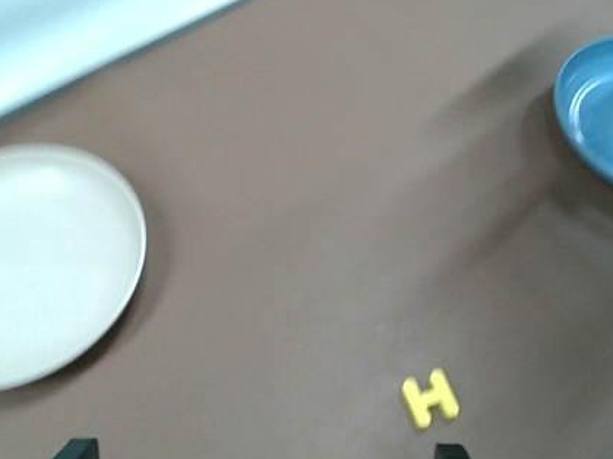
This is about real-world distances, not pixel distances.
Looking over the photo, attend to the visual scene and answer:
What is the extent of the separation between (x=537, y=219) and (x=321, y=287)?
0.610 ft

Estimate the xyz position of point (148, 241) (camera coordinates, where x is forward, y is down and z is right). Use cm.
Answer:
(44.0, 1.0, -12.3)

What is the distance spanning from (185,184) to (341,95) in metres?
0.169

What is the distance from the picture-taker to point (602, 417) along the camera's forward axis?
1.216ft

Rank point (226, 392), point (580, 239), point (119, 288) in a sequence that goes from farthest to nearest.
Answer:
point (580, 239) → point (119, 288) → point (226, 392)

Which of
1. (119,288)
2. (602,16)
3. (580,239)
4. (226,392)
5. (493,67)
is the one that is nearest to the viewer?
(226,392)

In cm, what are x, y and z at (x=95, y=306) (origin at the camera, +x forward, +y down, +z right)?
(40.5, 5.6, -15.2)

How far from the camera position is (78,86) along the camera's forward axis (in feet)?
1.740

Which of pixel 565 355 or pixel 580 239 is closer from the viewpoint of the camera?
pixel 565 355

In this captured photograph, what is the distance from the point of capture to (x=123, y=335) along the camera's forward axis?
0.398 metres

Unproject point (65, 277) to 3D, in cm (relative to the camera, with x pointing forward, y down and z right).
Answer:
(41.8, 3.6, -18.0)

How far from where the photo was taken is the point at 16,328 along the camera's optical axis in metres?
0.396

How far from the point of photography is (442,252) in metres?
0.439

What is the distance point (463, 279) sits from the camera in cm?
42.6

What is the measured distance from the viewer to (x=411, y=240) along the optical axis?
1.460 ft

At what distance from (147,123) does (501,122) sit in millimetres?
317

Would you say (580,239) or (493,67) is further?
(493,67)

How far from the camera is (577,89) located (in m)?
0.527

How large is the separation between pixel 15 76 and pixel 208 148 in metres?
0.213

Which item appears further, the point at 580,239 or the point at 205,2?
the point at 205,2

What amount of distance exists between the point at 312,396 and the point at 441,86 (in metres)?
0.318

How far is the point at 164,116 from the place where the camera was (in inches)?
20.17

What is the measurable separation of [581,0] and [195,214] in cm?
47.2
